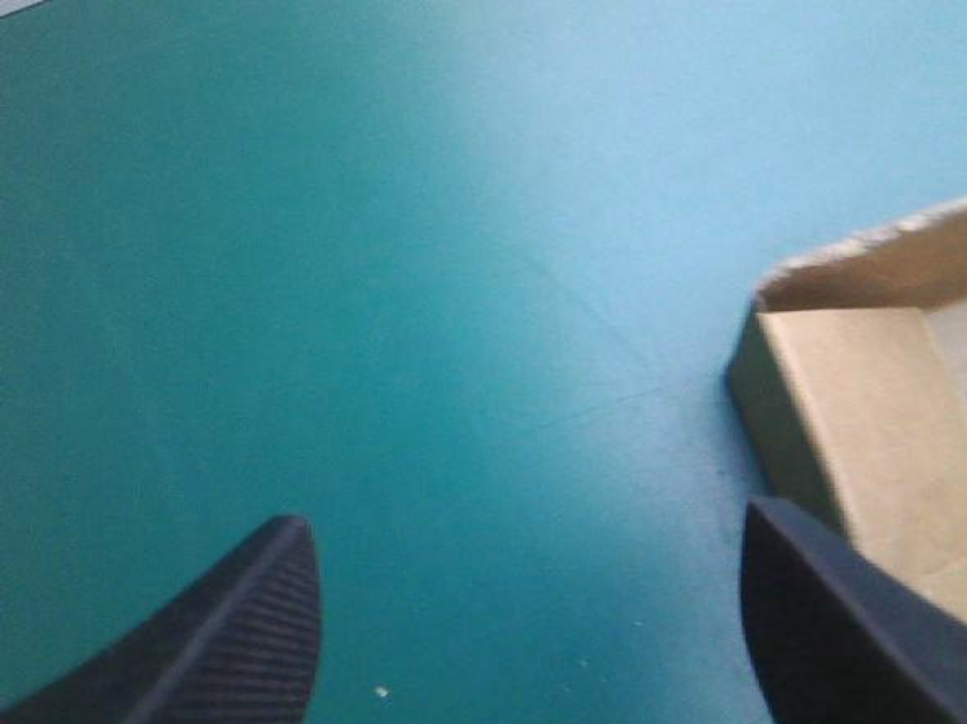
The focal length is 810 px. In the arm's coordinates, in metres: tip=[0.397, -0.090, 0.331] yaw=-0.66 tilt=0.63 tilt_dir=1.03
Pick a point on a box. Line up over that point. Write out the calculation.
Box: pixel (944, 356)
Spot straight below the gripper: (576, 566)
Gap right in the picture ≈ 0.165 m
Gap up in the picture ≈ 0.085 m
Picture right, in the arm's axes = (cos(yaw), sin(yaw)) = (cos(-0.66), sin(-0.66)) = (0.790, -0.613)
Picture up, in the arm's axes = (-sin(yaw), cos(yaw)) = (0.613, 0.790)
Move = gap right × picture right + gap up × picture up = 0.165 × (0.790, -0.613) + 0.085 × (0.613, 0.790) = (0.182, -0.034) m
New position = tip + move = (0.397, -0.090) + (0.182, -0.034) = (0.579, -0.124) m
Distance to move = √(0.182² + (-0.034)²) = 0.185 m
Lined up to begin with (within 0.02 m)? 0.185 ≥ 0.02, so no
